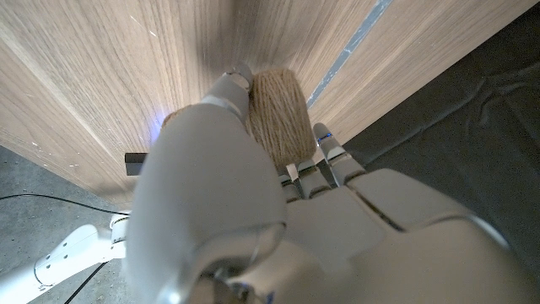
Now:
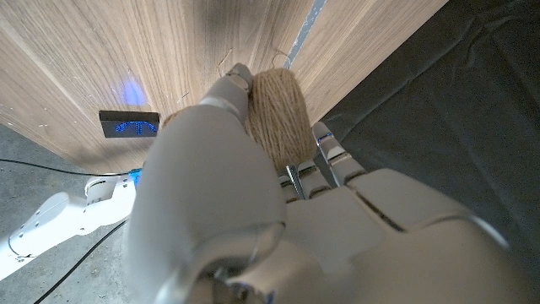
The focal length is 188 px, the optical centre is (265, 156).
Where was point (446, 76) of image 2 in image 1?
[459, 130]
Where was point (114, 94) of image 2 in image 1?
[140, 140]
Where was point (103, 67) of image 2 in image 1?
[135, 121]
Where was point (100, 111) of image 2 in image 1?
[126, 154]
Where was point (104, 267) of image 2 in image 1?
[109, 294]
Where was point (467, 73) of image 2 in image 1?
[480, 131]
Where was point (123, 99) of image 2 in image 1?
[148, 143]
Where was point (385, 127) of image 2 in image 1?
[397, 171]
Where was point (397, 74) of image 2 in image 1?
[409, 122]
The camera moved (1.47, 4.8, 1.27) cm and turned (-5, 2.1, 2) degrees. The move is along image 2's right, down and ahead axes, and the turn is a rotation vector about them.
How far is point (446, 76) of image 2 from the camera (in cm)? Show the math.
In image 1: (459, 130)
Lens distortion: small, but non-square pixels can throw off triangulation
Depth by eye ≈ 34.7 cm
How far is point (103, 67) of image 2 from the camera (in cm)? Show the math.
In image 1: (135, 121)
Lens distortion: small, but non-square pixels can throw off triangulation
Depth by eye ≈ 26.3 cm
